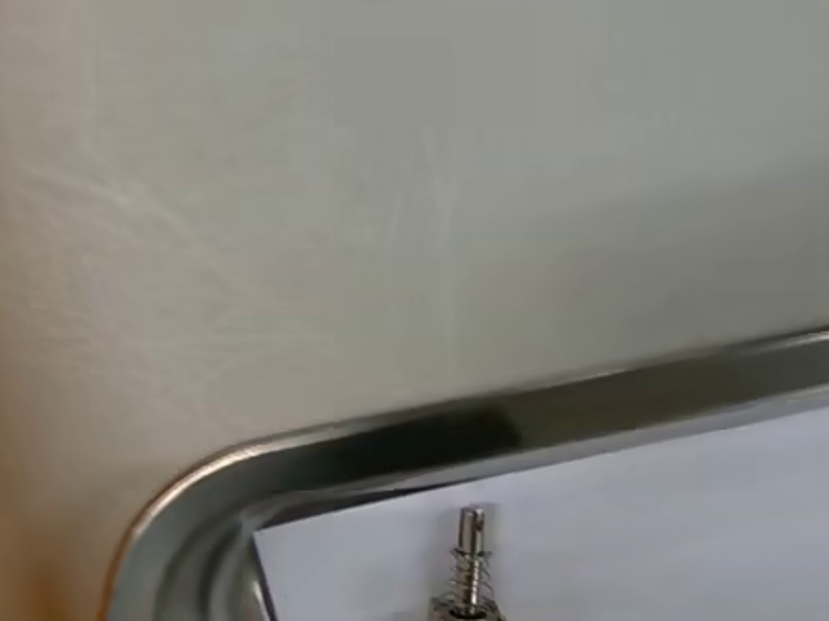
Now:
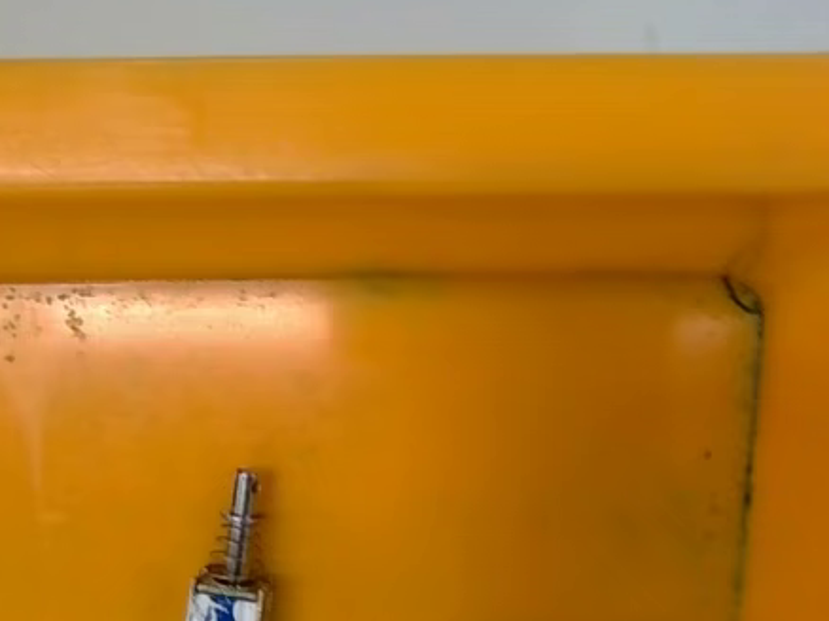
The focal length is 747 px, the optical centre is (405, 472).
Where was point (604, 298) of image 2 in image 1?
out of view
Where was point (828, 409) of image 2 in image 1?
out of view
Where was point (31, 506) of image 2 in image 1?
out of view
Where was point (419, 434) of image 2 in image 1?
out of view
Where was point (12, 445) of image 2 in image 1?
out of view
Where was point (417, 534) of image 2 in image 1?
out of view
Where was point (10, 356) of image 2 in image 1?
out of view
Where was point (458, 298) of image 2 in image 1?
out of view
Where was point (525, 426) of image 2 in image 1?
out of view
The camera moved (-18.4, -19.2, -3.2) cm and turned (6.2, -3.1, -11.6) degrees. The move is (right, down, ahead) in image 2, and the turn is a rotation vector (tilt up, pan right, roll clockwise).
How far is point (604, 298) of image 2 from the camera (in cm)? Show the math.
Same point in image 1: out of view, so can't triangulate
Estimated depth: about 15.5 cm
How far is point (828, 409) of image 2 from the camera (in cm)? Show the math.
Same point in image 1: out of view, so can't triangulate
Estimated depth: about 13.5 cm
